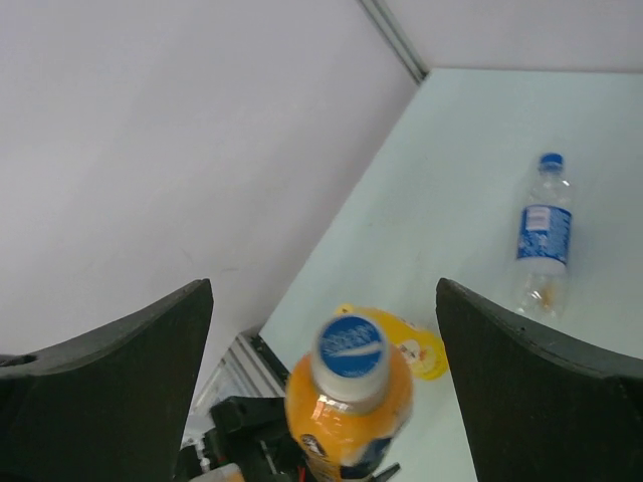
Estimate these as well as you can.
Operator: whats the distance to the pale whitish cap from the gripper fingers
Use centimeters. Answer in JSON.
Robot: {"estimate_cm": 3.5}
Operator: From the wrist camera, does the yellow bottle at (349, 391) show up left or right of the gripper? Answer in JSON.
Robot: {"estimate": "right"}
